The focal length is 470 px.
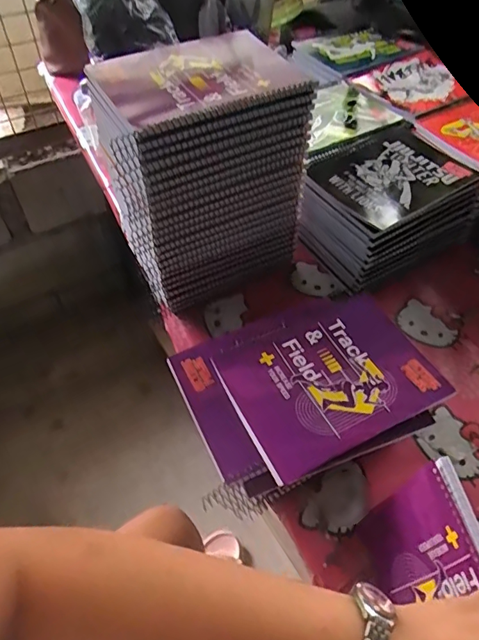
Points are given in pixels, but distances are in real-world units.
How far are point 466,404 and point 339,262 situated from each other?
0.23 meters

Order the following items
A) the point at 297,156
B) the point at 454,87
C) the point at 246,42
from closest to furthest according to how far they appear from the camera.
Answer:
the point at 246,42 → the point at 297,156 → the point at 454,87

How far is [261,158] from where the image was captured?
1.699 feet

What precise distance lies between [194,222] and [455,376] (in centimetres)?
36.4

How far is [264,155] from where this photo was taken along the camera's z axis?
517 millimetres

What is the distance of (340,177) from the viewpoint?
0.64 meters

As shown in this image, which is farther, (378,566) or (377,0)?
(377,0)

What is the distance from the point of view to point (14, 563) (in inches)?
9.79

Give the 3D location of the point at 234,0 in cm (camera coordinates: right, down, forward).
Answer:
(-1.0, -68.9, 102.2)

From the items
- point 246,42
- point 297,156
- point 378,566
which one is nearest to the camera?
point 378,566

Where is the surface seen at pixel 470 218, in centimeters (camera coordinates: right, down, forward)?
(33.1, -14.5, 67.7)

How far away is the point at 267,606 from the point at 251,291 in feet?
1.47

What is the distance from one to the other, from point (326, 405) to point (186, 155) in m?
0.28

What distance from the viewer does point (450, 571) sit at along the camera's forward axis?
0.36 meters

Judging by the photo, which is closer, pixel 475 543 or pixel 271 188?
pixel 475 543

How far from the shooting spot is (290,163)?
1.795 ft

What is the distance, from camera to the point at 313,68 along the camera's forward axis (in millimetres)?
817

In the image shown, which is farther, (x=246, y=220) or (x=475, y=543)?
(x=246, y=220)

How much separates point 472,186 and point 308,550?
1.668ft

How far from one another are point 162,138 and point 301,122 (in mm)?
166

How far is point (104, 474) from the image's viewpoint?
50.46 inches

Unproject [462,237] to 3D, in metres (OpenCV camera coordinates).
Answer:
(0.324, -0.120, 0.688)

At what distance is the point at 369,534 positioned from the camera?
448mm
